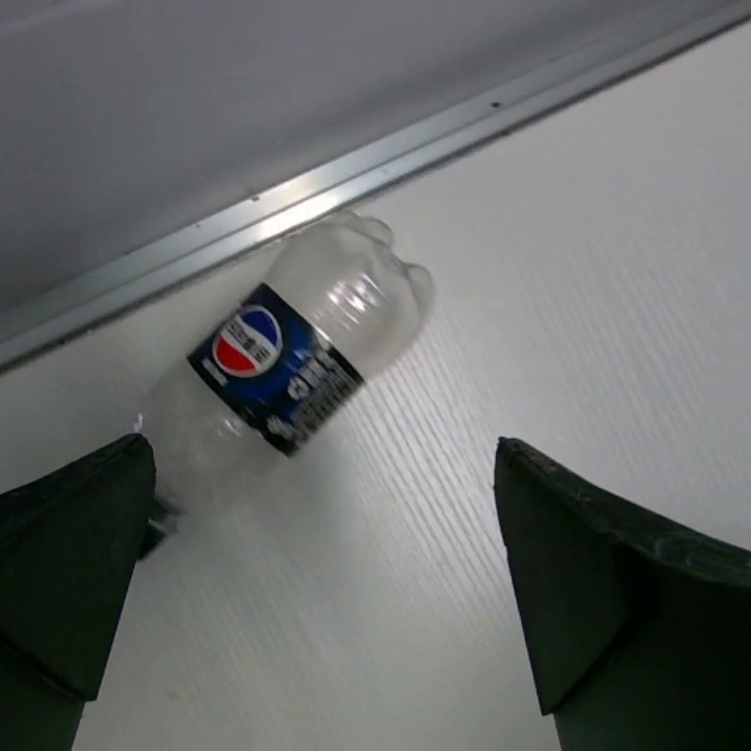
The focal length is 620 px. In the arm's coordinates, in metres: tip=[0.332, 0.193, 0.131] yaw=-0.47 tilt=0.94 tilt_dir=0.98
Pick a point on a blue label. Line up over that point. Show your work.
Blue label: pixel (266, 360)
Going straight down, the gripper lands at: (297, 437)
Gap right in the picture ~ -0.011 m
Gap up in the picture ~ 0.027 m
Picture right, in the arm's axes = (cos(yaw), sin(yaw)) = (cos(-0.47), sin(-0.47)) = (0.892, -0.453)
Picture up, in the arm's axes = (-sin(yaw), cos(yaw)) = (0.453, 0.892)
Move = gap right * picture right + gap up * picture up = -0.011 * (0.892, -0.453) + 0.027 * (0.453, 0.892) = (0.002, 0.029) m
Goal = tip + move = (0.332, 0.193) + (0.002, 0.029) = (0.334, 0.222) m
Length of the move = sqrt(0.002**2 + 0.029**2) = 0.029 m
Lined up before moving (within 0.02 m)? 0.029 >= 0.02, so no
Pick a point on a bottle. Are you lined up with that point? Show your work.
Bottle: pixel (340, 305)
Going straight down, the gripper lands at: (297, 437)
Gap right in the picture ~ 0.014 m
Gap up in the picture ~ 0.047 m
Picture right, in the arm's axes = (cos(yaw), sin(yaw)) = (cos(-0.47), sin(-0.47)) = (0.892, -0.453)
Picture up, in the arm's axes = (-sin(yaw), cos(yaw)) = (0.453, 0.892)
Move = gap right * picture right + gap up * picture up = 0.014 * (0.892, -0.453) + 0.047 * (0.453, 0.892) = (0.034, 0.036) m
Goal = tip + move = (0.332, 0.193) + (0.034, 0.036) = (0.366, 0.229) m
Length of the move = sqrt(0.034**2 + 0.036**2) = 0.050 m
Lined up (within 0.02 m)? 0.050 >= 0.02, so no
